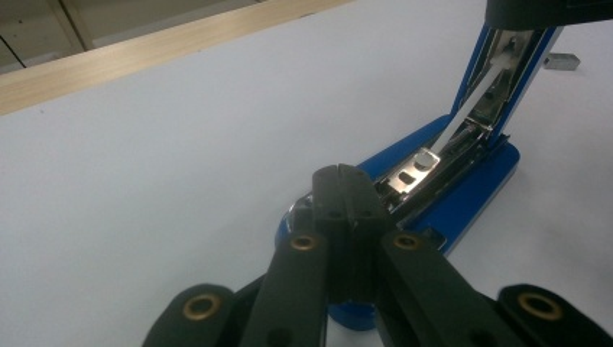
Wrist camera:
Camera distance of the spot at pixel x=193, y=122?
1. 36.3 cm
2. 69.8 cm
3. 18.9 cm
3.

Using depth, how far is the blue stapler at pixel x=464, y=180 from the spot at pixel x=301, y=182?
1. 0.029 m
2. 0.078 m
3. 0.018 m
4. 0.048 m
2.

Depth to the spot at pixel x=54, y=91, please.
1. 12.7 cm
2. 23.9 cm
2.

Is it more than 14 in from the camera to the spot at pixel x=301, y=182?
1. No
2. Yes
1.

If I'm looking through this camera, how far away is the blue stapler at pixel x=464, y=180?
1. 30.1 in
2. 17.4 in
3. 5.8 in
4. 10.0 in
3.

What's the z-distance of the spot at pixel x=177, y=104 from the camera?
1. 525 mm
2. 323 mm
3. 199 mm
3.

